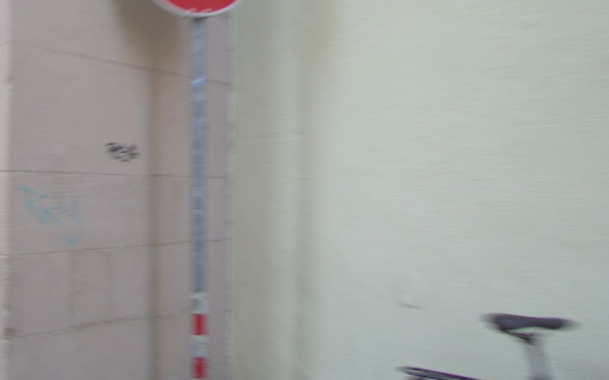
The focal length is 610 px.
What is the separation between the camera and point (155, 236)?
3022mm

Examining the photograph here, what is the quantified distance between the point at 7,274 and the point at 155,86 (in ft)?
34.8

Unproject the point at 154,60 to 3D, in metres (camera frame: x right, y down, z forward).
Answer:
(-0.77, -0.63, 3.01)

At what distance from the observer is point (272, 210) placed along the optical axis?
3.30m

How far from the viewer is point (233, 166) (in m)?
3.43

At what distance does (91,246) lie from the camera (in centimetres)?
1617

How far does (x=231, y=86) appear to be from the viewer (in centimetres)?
340

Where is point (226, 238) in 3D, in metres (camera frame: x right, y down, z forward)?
(-0.46, 0.27, 3.41)

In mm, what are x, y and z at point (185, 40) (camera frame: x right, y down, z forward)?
(-642, -769, 3167)

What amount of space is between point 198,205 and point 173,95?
59 cm

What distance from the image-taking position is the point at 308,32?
10.4ft

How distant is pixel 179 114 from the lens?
3146 mm

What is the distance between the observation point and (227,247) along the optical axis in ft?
11.2

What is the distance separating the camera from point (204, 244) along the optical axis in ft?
10.8
